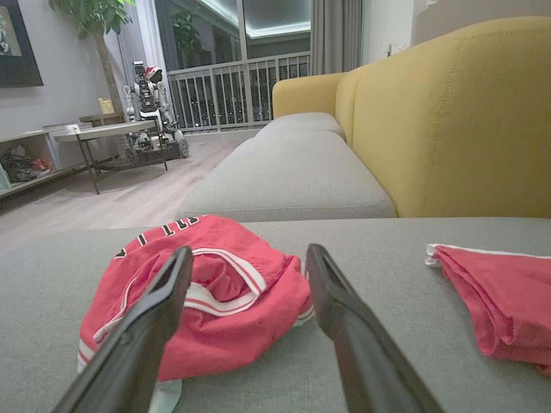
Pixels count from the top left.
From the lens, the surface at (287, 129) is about 1.81 meters away.
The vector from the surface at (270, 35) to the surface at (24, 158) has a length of 3.11 meters.
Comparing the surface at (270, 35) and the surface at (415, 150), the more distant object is the surface at (270, 35).
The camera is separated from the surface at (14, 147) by 2.17 meters.
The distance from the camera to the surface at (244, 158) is 1.08 meters.
